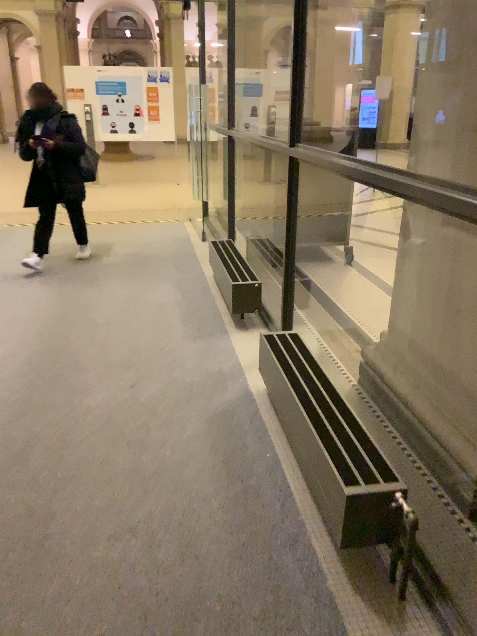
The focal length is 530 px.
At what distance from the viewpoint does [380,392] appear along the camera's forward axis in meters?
2.19

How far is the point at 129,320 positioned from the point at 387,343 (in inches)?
68.7

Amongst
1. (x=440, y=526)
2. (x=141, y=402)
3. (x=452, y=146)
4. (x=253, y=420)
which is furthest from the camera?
(x=141, y=402)

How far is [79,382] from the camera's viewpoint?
9.01 ft

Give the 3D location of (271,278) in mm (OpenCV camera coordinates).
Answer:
(226, -222, 3578)

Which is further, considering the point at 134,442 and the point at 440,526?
the point at 134,442

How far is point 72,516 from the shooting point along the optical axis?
6.08 feet

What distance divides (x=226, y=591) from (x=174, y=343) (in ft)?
5.88

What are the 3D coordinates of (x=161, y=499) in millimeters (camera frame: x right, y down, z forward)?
(-279, 691, 1938)

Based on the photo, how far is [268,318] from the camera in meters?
2.97

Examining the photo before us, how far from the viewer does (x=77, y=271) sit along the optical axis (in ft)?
15.0

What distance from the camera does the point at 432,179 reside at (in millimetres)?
1450

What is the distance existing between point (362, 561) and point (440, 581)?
24cm

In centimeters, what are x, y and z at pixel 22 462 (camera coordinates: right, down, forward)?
(-87, 61, 213)

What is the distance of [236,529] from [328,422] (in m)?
0.49

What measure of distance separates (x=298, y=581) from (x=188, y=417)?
3.25 ft

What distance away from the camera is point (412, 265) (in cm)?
231

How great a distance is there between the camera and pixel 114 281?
4.32 meters

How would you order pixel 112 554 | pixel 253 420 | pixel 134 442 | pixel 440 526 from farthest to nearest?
pixel 253 420
pixel 134 442
pixel 440 526
pixel 112 554

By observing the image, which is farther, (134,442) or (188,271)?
(188,271)

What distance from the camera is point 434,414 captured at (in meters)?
2.03

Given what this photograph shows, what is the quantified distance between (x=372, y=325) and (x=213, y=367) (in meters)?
1.12

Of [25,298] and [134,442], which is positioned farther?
[25,298]
